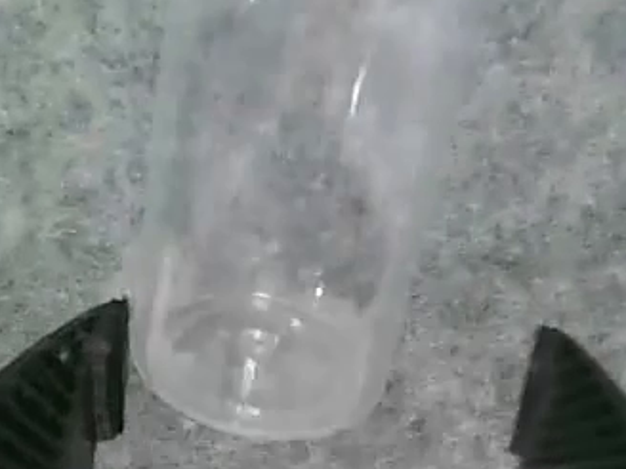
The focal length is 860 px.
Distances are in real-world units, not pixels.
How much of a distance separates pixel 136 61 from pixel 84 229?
0.036 meters

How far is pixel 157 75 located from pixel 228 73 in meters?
0.013

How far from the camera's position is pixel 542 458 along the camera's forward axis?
10.3 cm

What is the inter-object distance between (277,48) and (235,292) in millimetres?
51

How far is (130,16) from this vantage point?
5.71 inches

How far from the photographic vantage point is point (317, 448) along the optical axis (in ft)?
0.629

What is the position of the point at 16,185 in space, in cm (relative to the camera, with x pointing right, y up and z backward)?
(-5.6, 0.9, -15.8)

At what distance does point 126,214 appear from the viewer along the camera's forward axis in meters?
0.163

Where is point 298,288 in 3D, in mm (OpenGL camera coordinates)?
(-3, -11, -173)

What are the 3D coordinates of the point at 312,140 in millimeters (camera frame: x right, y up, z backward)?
(0, 17, -158)

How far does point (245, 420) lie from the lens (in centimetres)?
18.6

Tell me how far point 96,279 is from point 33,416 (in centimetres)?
6.9

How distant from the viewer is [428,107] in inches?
6.20

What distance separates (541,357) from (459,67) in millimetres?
57

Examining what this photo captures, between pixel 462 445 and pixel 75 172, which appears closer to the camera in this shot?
pixel 75 172

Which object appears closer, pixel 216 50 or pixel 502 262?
pixel 216 50

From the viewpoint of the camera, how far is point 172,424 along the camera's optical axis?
0.185m

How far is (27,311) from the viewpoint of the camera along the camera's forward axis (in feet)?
0.564

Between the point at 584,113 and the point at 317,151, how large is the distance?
0.049 meters

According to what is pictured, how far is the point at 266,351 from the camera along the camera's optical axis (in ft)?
0.587

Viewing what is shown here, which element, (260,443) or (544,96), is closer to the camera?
(544,96)
